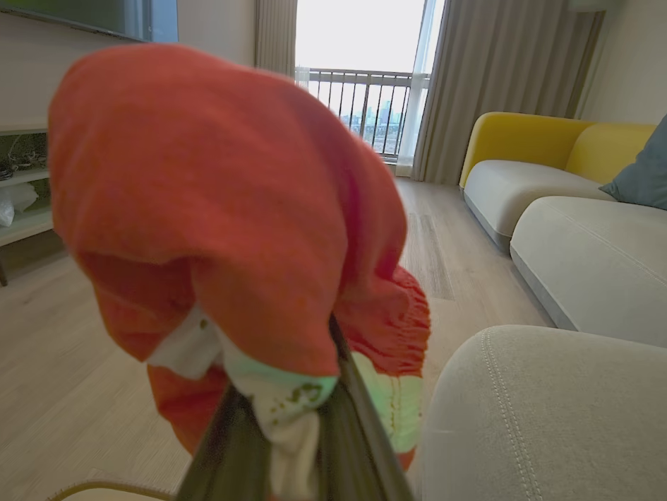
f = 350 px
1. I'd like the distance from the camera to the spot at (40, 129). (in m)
I'd say 1.066 m.
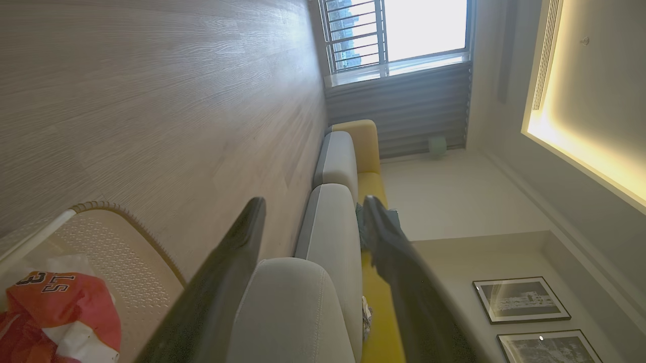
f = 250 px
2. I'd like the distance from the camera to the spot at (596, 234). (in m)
I'd say 2.108 m.
